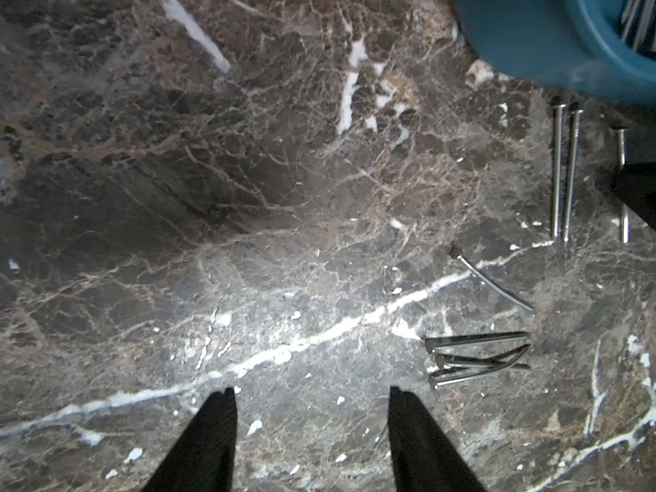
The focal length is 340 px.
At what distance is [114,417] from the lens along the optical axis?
0.149 meters

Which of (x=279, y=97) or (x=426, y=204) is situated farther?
(x=426, y=204)

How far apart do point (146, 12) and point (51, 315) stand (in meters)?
0.116

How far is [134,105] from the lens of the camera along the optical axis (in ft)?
0.400

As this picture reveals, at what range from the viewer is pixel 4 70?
107 millimetres

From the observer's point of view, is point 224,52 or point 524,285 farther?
point 524,285

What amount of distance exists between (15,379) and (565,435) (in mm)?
321

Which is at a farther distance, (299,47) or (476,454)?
(476,454)

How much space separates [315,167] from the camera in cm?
15.0

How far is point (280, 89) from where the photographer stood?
0.451 feet

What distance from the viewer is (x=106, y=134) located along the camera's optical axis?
122mm

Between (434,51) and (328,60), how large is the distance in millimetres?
54

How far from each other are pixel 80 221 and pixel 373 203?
12.4cm

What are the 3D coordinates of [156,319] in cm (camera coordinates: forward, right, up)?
(14.4, -7.4, -2.9)

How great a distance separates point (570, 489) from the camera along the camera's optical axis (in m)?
0.268

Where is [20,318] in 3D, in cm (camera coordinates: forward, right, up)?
(12.8, -11.9, -2.6)

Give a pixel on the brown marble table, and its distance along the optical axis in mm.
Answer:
[102,184], 125 mm

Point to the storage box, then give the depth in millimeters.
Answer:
(518,3), 115 millimeters

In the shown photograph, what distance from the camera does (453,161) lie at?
17.3 centimetres
